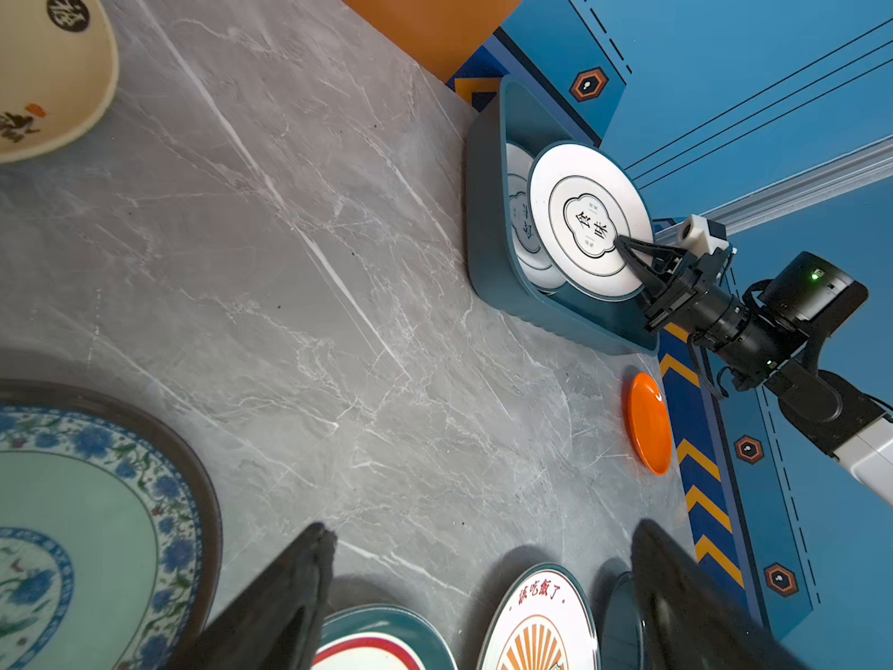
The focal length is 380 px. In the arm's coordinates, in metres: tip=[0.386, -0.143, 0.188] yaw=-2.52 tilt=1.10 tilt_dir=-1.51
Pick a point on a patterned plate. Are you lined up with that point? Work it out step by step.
Patterned plate: pixel (92, 520)
Where the gripper would land if lowered straight down: (247, 519)
Gap right in the image ≈ -0.062 m
Gap up in the image ≈ 0.003 m
Image right, in the arm's axes = (cos(yaw), sin(yaw)) = (cos(-2.52), sin(-2.52)) = (-0.813, -0.582)
Image up, in the arm's axes = (-sin(yaw), cos(yaw)) = (0.582, -0.813)
Move = gap right · image right + gap up · image up = -0.062 · (-0.813, -0.582) + 0.003 · (0.582, -0.813) = (0.052, 0.034) m
Target = tip + move = (0.386, -0.143) + (0.052, 0.034) = (0.438, -0.109) m
Length of the move = √(0.052² + 0.034²) = 0.062 m
Lined up (within 0.02 m)? 0.062 ≥ 0.02, so no
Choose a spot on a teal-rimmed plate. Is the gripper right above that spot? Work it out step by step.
Teal-rimmed plate: pixel (543, 633)
Where the gripper would land if lowered straight down: (247, 519)
Gap right in the image ≈ 0.261 m
Gap up in the image ≈ -0.101 m
Image right, in the arm's axes = (cos(yaw), sin(yaw)) = (cos(-2.52), sin(-2.52)) = (-0.813, -0.582)
Image up, in the arm's axes = (-sin(yaw), cos(yaw)) = (0.582, -0.813)
Move = gap right · image right + gap up · image up = 0.261 · (-0.813, -0.582) + (-0.101) · (0.582, -0.813) = (-0.271, -0.070) m
Target = tip + move = (0.386, -0.143) + (-0.271, -0.070) = (0.115, -0.213) m
Length of the move = √((-0.271)² + (-0.070)²) = 0.280 m
Lined up (within 0.02 m)? 0.280 ≥ 0.02, so no
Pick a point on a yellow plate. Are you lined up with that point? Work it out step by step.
Yellow plate: pixel (48, 49)
Where the gripper would land if lowered straight down: (247, 519)
Gap right in the image ≈ -0.134 m
Gap up in the image ≈ 0.204 m
Image right, in the arm's axes = (cos(yaw), sin(yaw)) = (cos(-2.52), sin(-2.52)) = (-0.813, -0.582)
Image up, in the arm's axes = (-sin(yaw), cos(yaw)) = (0.582, -0.813)
Move = gap right · image right + gap up · image up = -0.134 · (-0.813, -0.582) + 0.204 · (0.582, -0.813) = (0.228, -0.088) m
Target = tip + move = (0.386, -0.143) + (0.228, -0.088) = (0.614, -0.231) m
Length of the move = √(0.228² + (-0.088)²) = 0.244 m
Lined up (within 0.02 m)? 0.244 ≥ 0.02, so no
